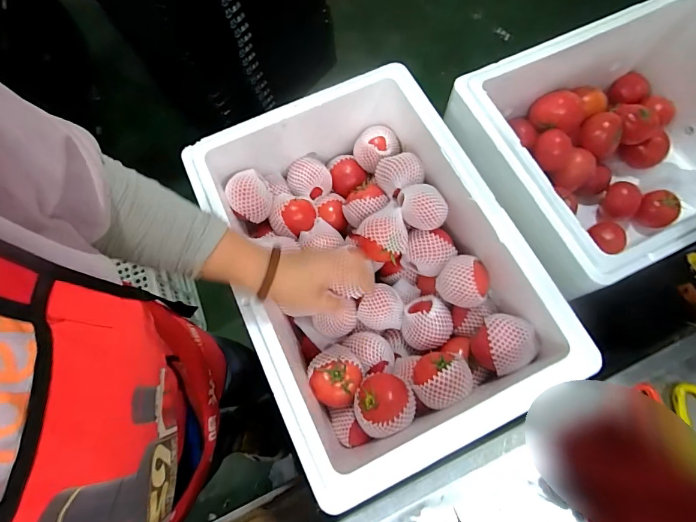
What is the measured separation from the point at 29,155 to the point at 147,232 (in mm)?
166

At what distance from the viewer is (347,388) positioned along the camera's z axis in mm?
531

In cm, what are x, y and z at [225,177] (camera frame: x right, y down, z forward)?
(-19.5, -13.2, 60.4)

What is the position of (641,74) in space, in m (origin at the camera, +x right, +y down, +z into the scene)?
(0.590, -0.374, 0.766)

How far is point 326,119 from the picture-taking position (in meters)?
0.59

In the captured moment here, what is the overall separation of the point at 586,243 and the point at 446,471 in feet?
1.07

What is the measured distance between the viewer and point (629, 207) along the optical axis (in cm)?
69.5

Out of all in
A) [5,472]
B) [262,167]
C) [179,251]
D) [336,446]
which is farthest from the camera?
[262,167]

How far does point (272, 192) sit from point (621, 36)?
0.64 meters

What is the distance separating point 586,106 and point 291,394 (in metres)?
0.72

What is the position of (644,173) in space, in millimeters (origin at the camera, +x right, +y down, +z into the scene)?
(583, -173, 749)

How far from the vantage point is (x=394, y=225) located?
562 mm

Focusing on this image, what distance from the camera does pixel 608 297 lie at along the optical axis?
73.8cm

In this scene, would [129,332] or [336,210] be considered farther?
[336,210]

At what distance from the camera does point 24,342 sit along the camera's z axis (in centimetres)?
18.0

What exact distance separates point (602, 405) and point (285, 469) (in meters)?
0.98

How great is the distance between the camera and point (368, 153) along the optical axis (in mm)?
646

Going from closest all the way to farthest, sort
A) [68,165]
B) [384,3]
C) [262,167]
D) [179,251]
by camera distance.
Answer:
1. [68,165]
2. [179,251]
3. [262,167]
4. [384,3]

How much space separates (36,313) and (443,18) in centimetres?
200.4

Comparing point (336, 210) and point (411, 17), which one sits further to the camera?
point (411, 17)

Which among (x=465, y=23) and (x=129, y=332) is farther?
(x=465, y=23)

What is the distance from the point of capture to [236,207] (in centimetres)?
57.4

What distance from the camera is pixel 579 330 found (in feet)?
1.48
